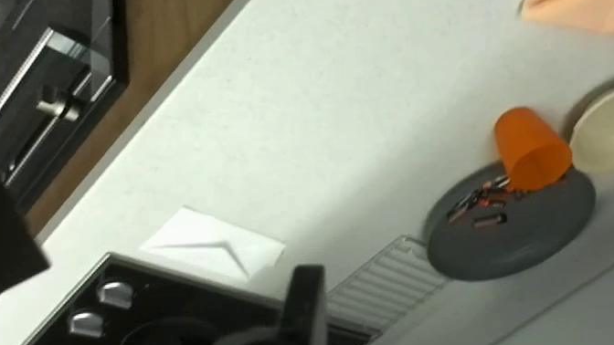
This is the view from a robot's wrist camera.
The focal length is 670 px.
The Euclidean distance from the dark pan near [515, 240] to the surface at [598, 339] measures 17.5 centimeters.
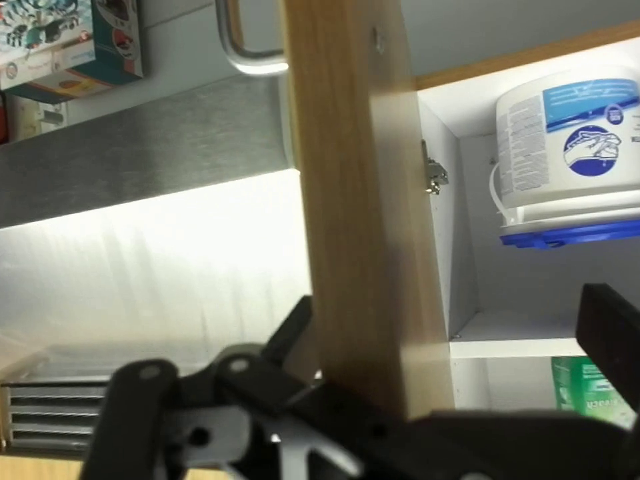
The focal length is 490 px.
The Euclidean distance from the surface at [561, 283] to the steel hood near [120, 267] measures 60.3 centimeters.
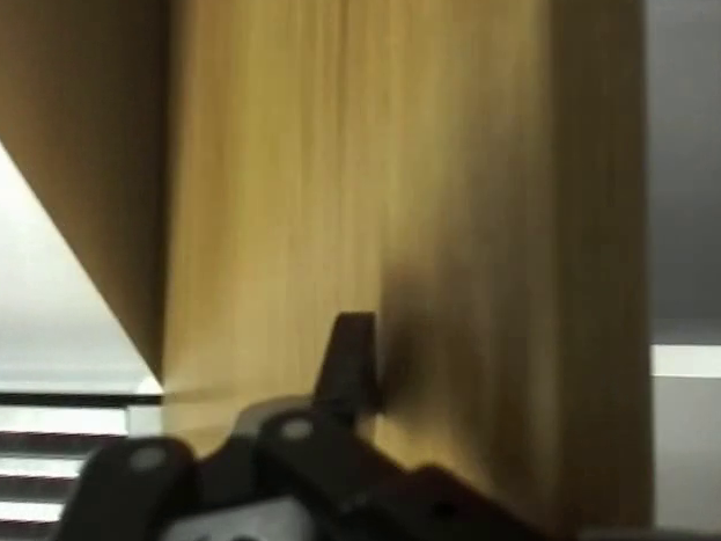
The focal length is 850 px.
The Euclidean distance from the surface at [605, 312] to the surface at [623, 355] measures 0.6 centimeters.
